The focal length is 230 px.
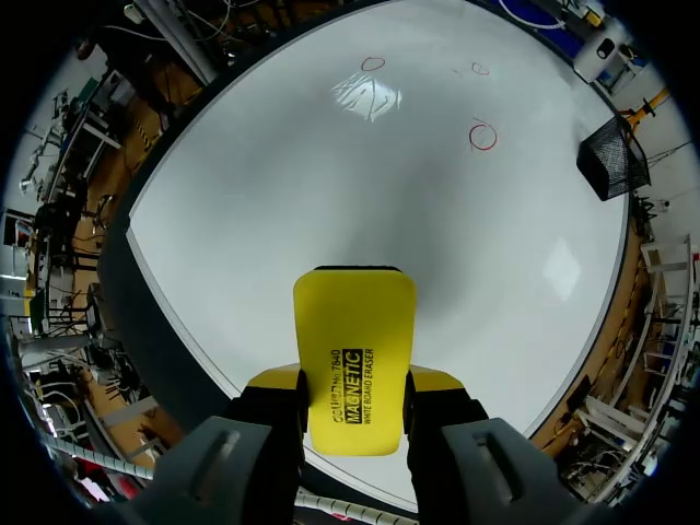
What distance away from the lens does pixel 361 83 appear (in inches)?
7.76

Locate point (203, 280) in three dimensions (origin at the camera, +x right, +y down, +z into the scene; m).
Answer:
(-0.149, 0.012, 0.192)

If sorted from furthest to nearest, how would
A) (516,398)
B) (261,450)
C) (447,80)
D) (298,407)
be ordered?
(447,80) > (516,398) > (298,407) > (261,450)

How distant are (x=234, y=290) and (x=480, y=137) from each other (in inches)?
11.15

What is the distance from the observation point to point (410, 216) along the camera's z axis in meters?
0.182

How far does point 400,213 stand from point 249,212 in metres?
0.135

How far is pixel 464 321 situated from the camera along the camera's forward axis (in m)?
0.173

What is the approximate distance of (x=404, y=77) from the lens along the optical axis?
0.639 ft

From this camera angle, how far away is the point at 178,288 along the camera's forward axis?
0.194 metres

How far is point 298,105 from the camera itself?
200mm

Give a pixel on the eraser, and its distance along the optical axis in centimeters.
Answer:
[352,362], 8.5 centimeters

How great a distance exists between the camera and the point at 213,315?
7.41 inches

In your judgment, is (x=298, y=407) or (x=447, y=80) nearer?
(x=298, y=407)

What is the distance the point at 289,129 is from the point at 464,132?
17.7 centimetres

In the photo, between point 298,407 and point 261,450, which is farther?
point 298,407

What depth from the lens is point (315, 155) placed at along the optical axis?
0.193m

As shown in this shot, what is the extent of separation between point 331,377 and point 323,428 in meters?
0.031

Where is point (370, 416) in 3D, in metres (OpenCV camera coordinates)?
(0.006, 0.065, 0.086)
